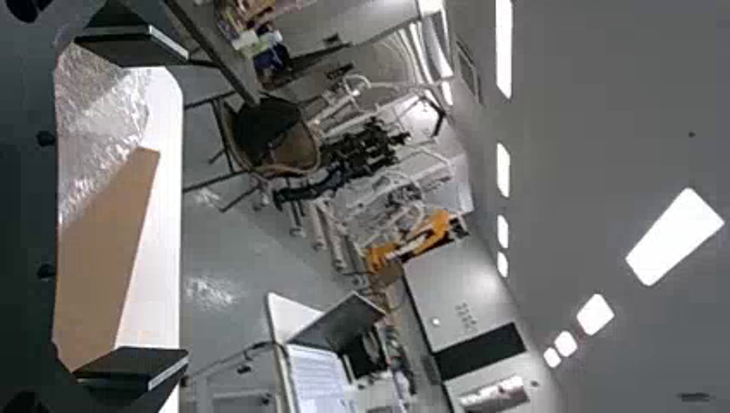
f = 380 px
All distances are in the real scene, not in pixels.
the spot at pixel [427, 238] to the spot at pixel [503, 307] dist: 4.26 metres
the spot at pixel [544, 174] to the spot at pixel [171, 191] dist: 4.43 metres
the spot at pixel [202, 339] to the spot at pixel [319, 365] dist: 1.03 metres
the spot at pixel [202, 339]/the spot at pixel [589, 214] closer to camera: the spot at pixel [202, 339]
